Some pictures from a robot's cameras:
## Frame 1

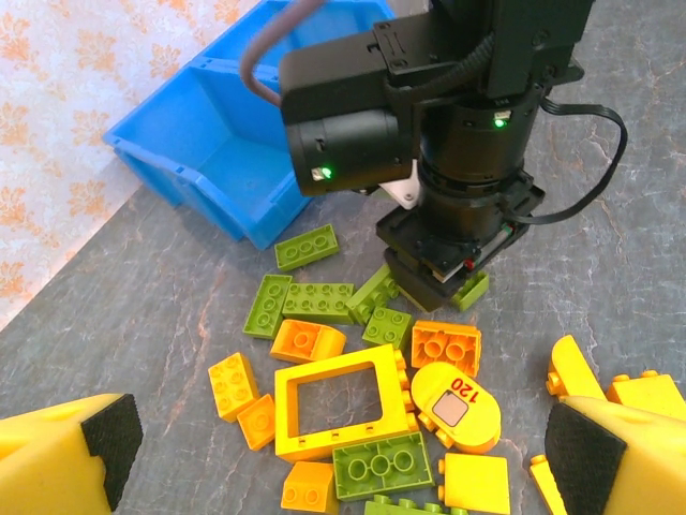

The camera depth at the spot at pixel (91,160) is 56 cm.
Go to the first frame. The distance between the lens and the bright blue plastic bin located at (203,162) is 59 cm.
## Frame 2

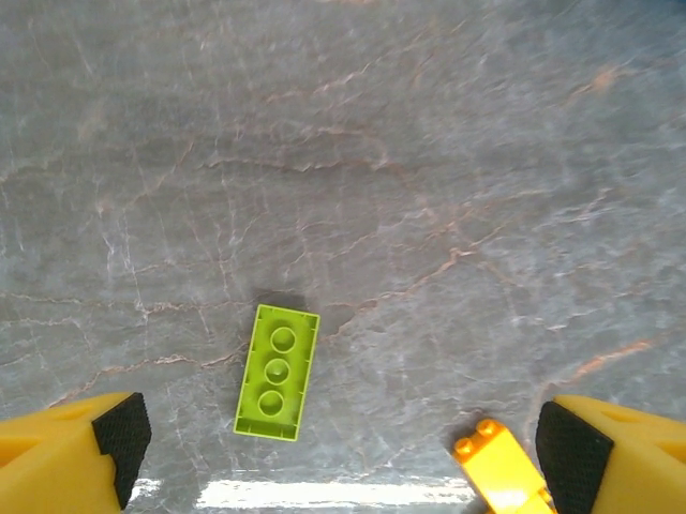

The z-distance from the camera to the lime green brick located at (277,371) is 21 cm.
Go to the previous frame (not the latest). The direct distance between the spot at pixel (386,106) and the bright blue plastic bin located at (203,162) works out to 46 cm.
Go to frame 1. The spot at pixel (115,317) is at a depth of 47 cm.
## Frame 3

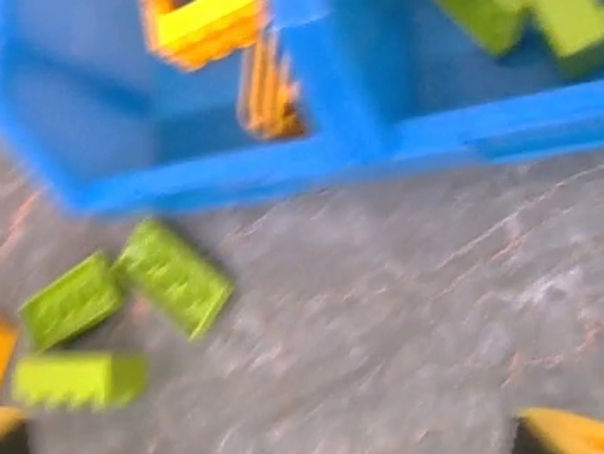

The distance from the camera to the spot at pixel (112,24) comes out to 35 cm.
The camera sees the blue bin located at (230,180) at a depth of 29 cm.
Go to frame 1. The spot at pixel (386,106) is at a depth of 19 cm.
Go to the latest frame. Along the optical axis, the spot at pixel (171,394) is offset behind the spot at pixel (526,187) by 6 cm.
